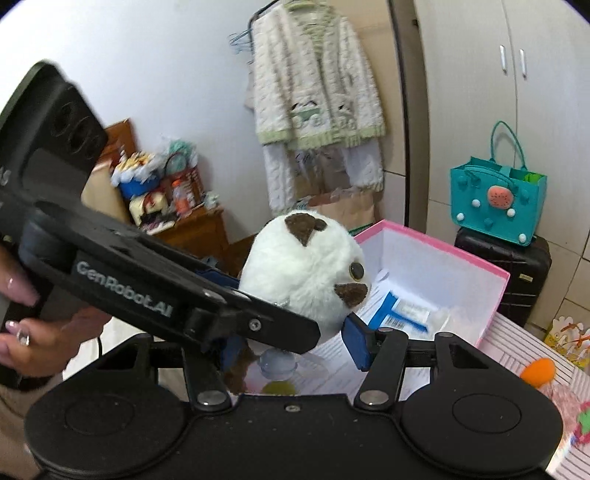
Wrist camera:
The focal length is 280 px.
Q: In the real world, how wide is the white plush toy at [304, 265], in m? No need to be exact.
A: I'd estimate 0.06 m.
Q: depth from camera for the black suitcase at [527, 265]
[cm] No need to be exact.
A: That's 60 cm.
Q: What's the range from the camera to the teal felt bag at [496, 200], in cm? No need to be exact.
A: Roughly 61 cm.
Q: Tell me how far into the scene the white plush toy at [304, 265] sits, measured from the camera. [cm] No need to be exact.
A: It's 12 cm away.
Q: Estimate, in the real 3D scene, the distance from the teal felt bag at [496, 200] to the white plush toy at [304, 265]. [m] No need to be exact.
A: Roughly 0.77 m.
